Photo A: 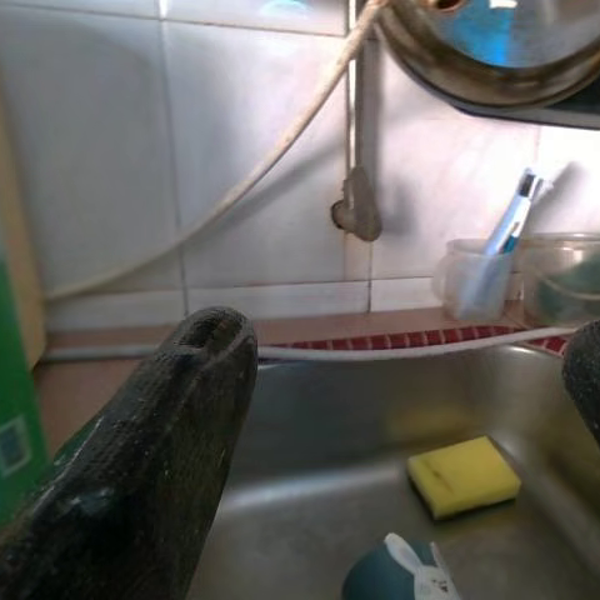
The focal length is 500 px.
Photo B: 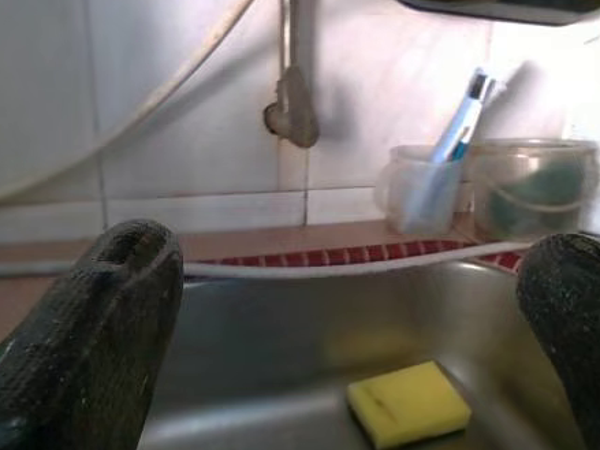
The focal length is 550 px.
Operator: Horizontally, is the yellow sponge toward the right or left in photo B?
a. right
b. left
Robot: a. right
